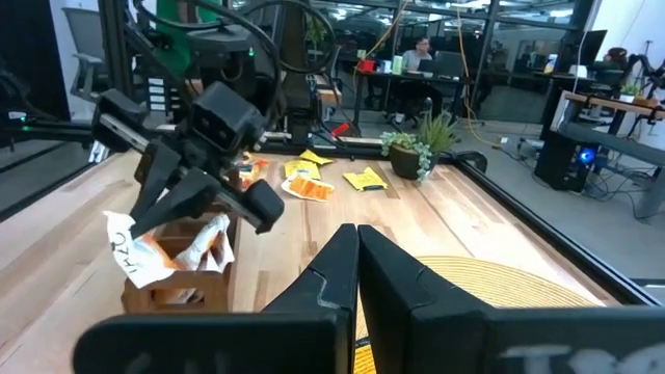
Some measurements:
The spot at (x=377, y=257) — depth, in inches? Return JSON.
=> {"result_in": 3.2}
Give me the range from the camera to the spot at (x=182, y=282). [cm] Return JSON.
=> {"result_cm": 25.3}
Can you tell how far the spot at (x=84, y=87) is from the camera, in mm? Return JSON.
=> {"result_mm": 2833}
